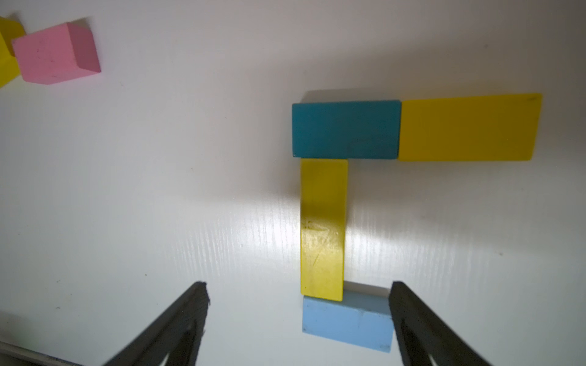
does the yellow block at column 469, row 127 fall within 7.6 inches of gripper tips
Yes
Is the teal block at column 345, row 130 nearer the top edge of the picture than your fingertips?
Yes.
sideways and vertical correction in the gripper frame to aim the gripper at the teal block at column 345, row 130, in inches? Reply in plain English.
The in-plane displacement from the gripper axis to the teal block at column 345, row 130 amounts to 1.1 inches to the right and 2.3 inches up.
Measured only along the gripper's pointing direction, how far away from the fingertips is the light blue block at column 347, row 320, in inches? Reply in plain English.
Looking down the gripper's axis, the fingertips are behind the light blue block at column 347, row 320 by 0.9 inches.
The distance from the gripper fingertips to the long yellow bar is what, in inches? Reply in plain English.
Distance from the claw tips to the long yellow bar is estimated at 1.8 inches.
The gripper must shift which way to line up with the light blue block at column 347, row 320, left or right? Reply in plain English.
The light blue block at column 347, row 320 lies to the gripper's right.
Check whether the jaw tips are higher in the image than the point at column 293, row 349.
Yes.
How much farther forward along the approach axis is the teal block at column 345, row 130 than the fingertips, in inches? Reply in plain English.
Measured along the approach axis, the fingertips are short of the teal block at column 345, row 130 by 2.2 inches.
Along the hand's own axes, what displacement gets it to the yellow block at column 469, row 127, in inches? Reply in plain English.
In the end effector's own frame, reaching the yellow block at column 469, row 127 takes a move of 3.5 inches to the right, 2.5 inches up and 1.7 inches forward.
